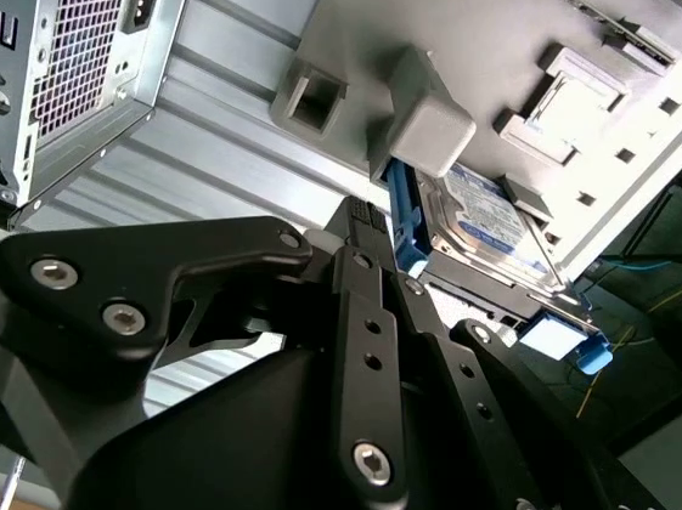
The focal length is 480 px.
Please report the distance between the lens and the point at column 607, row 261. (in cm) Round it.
130
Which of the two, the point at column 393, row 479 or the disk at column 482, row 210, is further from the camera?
disk at column 482, row 210
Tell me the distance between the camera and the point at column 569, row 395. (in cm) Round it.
161
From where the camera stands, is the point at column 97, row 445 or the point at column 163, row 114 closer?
point at column 97, row 445
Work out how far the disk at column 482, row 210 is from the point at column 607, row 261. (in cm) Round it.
120
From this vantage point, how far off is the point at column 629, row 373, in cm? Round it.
155
